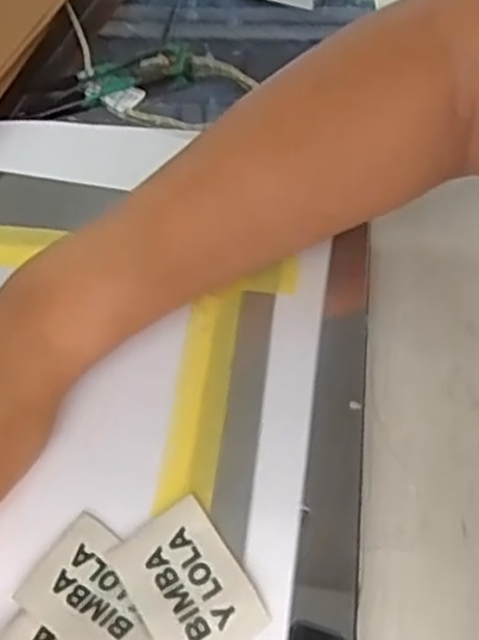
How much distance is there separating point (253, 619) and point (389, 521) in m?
0.07

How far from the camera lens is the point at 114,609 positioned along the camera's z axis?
11.31 inches

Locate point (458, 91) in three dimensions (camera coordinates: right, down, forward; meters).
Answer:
(0.091, -0.095, 0.306)

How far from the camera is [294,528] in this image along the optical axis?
308mm

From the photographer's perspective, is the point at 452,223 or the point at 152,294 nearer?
the point at 152,294

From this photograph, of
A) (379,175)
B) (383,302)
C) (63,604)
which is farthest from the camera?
(383,302)

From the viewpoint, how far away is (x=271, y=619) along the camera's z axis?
29.1 centimetres

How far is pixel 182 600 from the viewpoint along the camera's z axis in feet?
0.95

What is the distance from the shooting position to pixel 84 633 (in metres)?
0.28

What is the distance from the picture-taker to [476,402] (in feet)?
1.17

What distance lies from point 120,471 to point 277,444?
0.07 meters

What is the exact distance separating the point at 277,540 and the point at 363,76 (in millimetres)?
190

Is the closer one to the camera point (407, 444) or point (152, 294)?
point (152, 294)

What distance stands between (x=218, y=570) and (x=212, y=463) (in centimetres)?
4.5

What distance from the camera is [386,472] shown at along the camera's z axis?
1.107 ft

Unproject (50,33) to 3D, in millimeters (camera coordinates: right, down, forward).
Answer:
(-119, -180, 460)

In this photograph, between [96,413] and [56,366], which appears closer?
[56,366]

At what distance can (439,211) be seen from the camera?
0.39m

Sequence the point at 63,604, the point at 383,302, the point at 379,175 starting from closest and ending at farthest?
the point at 63,604 → the point at 379,175 → the point at 383,302

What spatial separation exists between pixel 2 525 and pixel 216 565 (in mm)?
90

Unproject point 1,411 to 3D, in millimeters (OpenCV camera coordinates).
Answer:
(-92, 35, 296)

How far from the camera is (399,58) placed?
0.992 feet

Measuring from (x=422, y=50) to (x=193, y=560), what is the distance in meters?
0.22
